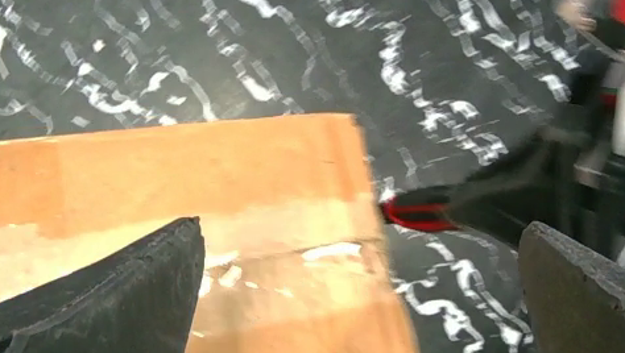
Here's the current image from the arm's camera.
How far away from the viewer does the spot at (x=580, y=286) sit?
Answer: Estimated at 0.101 m.
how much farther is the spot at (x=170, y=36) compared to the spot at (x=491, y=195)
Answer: Close to 0.155 m.
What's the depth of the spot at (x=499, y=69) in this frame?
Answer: 0.545 m, roughly.
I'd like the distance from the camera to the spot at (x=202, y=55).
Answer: The spot at (x=202, y=55) sits about 0.460 m away.
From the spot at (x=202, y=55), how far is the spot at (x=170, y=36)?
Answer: roughly 0.028 m
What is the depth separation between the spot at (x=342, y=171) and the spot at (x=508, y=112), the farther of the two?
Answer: Just about 0.294 m.
